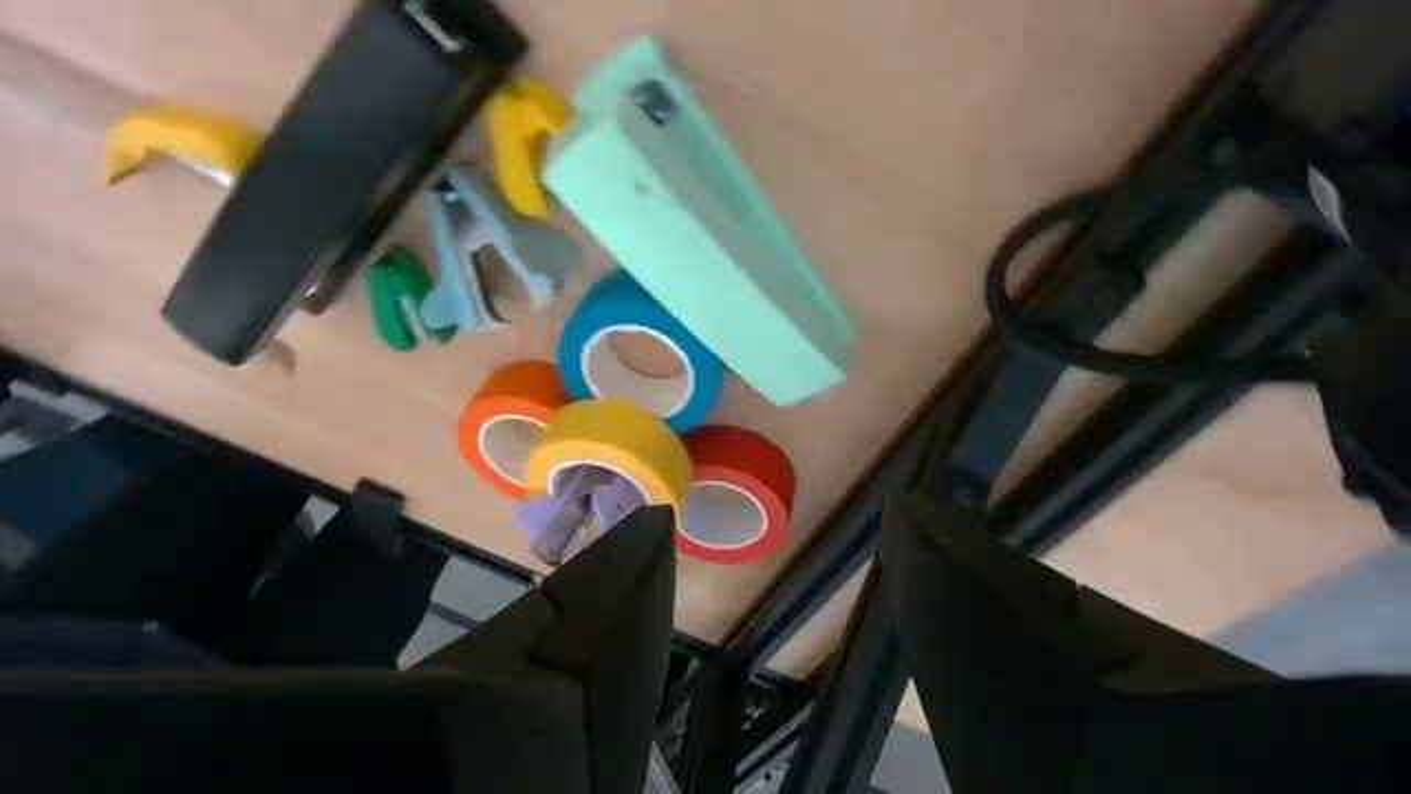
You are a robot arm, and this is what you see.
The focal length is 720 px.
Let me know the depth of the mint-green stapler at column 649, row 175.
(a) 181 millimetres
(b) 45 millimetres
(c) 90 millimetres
(a)
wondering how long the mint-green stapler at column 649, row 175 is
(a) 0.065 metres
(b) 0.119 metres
(b)
